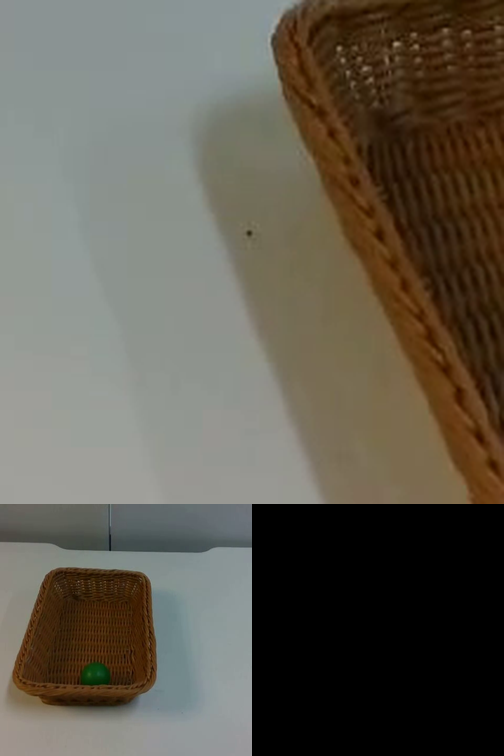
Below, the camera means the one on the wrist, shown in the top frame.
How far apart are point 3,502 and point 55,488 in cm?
1.7

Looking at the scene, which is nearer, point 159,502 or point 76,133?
point 159,502

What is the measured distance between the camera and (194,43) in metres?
0.65

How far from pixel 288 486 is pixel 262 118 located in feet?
0.62

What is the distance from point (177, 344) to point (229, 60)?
6.64 inches

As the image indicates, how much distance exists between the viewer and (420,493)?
19.02 inches

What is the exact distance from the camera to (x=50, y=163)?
1.959 feet

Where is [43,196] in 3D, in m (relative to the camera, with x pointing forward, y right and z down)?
(0.582, -0.084, -0.022)

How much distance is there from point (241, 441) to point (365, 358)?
2.29 inches

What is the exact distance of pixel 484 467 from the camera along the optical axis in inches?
16.78

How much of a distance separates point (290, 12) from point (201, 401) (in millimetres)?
158

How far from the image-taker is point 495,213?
56.9 centimetres

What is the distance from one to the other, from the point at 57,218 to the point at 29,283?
0.121 ft

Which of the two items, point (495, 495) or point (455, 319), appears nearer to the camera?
point (495, 495)

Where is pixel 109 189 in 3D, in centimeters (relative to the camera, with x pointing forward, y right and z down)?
(58.6, -5.8, -2.5)

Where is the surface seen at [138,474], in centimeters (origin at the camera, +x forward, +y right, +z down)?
(48.8, -3.8, 7.5)

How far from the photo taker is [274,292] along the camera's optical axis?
545mm

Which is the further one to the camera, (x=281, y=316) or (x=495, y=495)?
(x=281, y=316)

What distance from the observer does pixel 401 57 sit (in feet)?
1.90

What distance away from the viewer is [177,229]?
0.57 m

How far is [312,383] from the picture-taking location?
1.692 ft
